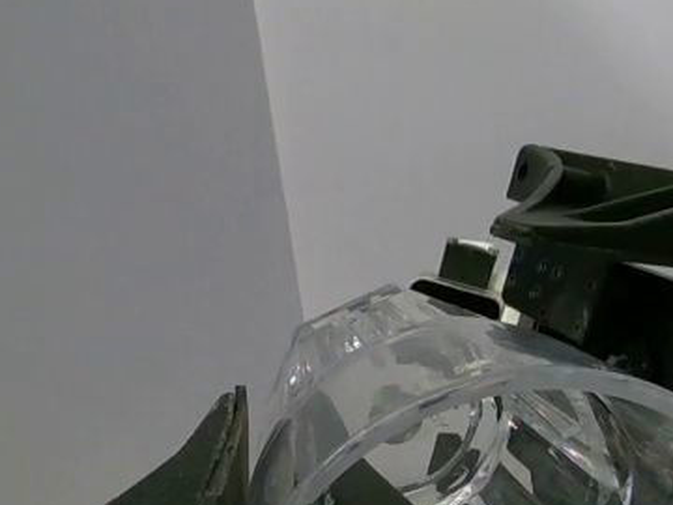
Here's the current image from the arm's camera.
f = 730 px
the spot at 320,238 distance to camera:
1.018 m
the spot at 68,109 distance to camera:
0.772 m
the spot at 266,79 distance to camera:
1.005 m
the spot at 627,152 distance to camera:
0.752 m
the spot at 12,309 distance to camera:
0.720 m
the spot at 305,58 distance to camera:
0.959 m
